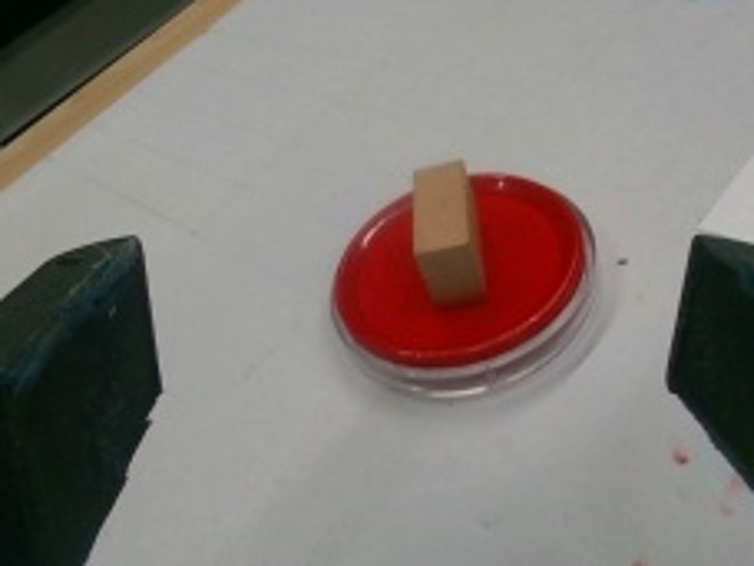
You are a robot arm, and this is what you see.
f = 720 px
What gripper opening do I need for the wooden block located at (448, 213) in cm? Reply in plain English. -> Side to side, the width of the wooden block located at (448, 213) is about 1.6 cm.
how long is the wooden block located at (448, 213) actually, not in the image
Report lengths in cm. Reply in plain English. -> The longest measurement of the wooden block located at (448, 213) is around 4.0 cm.
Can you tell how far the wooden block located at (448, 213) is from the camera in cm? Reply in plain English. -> The distance between the lens and the wooden block located at (448, 213) is 19.3 cm.
